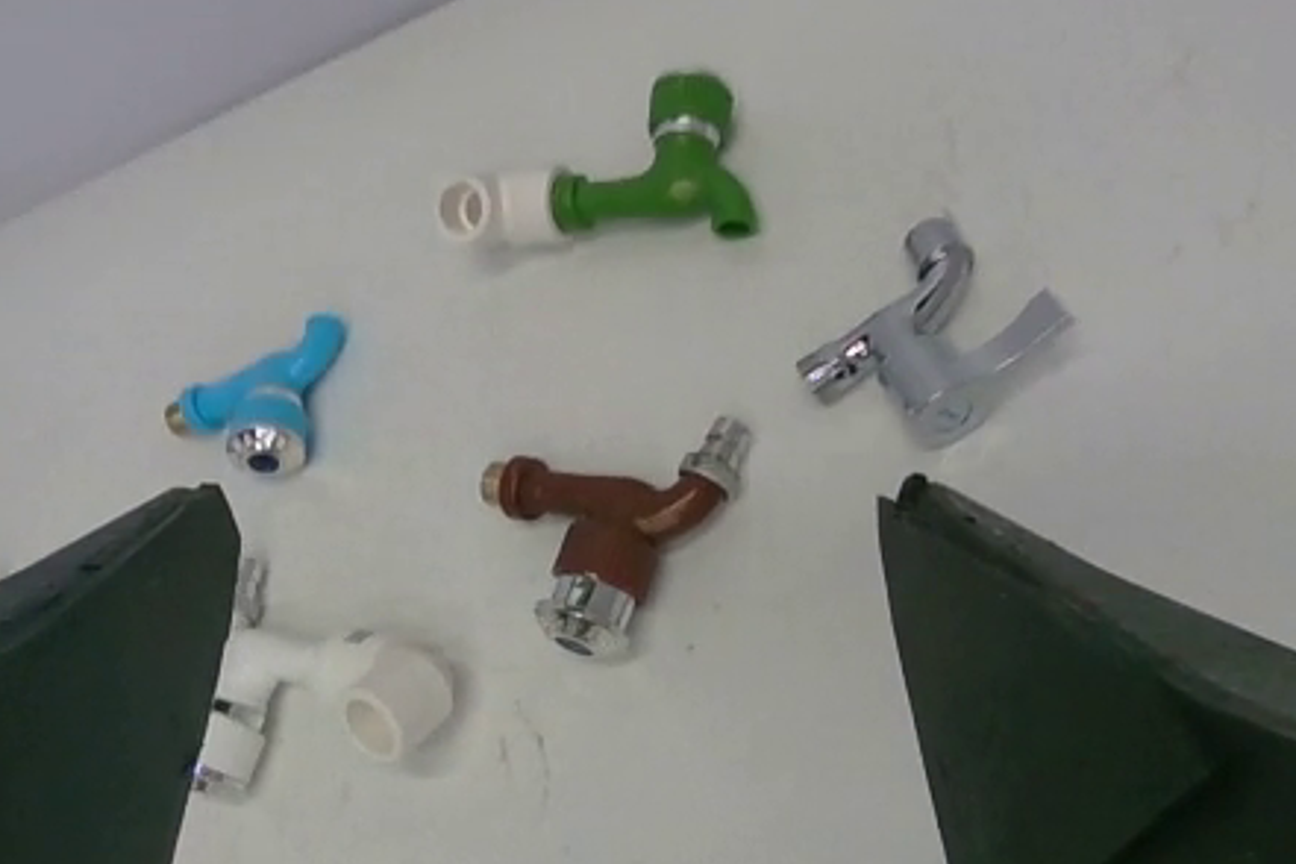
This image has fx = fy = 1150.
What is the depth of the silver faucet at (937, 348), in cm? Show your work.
Physical size: about 5.4 cm
Endpoints: (887, 306), (999, 401)
Size in the image = sqrt((999 - 887)^2 + (401 - 306)^2) = 147 px
Distance = focal length * physical size / size in the image = 1150 * 5.4 / 147 = 42.2 cm
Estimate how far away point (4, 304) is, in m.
0.81
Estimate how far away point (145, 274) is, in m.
0.74
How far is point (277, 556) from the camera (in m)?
0.55
